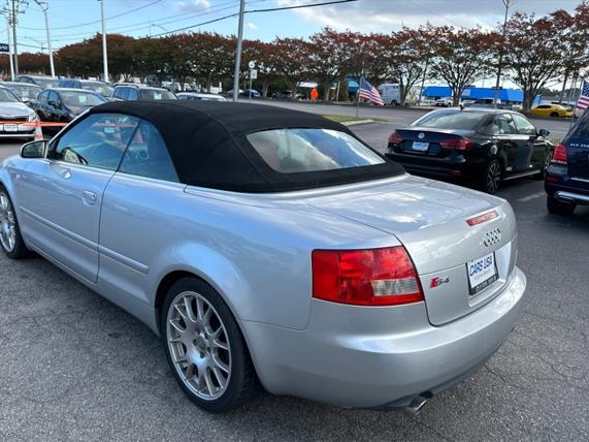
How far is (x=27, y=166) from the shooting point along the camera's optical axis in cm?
400

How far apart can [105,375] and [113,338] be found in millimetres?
441

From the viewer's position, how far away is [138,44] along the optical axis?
2264 inches

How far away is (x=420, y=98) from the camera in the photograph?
168 ft

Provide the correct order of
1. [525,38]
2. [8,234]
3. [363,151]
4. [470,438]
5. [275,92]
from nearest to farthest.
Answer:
[470,438]
[363,151]
[8,234]
[525,38]
[275,92]

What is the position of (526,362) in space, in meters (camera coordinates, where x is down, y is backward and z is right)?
(0.90, -3.17, 1.47)

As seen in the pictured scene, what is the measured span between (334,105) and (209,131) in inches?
1690

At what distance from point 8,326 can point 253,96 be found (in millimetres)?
55238

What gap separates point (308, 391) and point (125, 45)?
64.3m

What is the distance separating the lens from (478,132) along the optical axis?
7994 millimetres

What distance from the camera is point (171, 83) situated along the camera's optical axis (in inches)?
2294

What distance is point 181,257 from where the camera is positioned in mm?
2435

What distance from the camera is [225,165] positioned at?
261 cm

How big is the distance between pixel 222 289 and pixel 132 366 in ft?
3.52

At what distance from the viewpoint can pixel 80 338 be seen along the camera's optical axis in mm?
3170

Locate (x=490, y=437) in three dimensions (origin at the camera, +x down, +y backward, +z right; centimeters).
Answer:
(106, -245, 96)

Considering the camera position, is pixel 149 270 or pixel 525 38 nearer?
pixel 149 270

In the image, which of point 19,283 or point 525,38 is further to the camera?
point 525,38

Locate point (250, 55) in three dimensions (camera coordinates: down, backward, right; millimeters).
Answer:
(-17663, -52517, -4740)

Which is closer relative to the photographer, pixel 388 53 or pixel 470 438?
pixel 470 438

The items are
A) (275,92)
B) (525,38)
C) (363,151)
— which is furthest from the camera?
(275,92)

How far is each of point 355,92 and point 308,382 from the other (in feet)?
211

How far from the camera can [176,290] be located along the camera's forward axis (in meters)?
2.55
